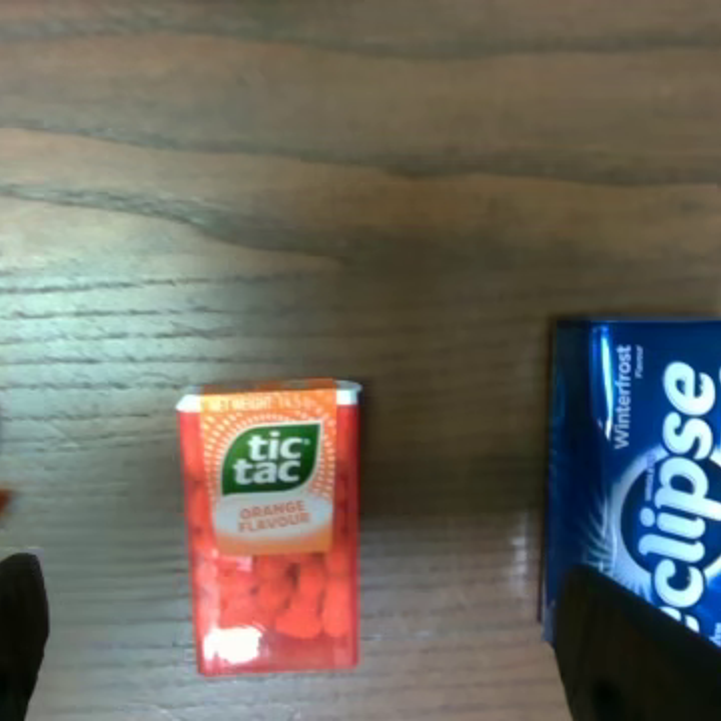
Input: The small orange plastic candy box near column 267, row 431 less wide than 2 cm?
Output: No
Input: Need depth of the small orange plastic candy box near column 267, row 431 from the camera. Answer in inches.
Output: It's 5.4 in away.
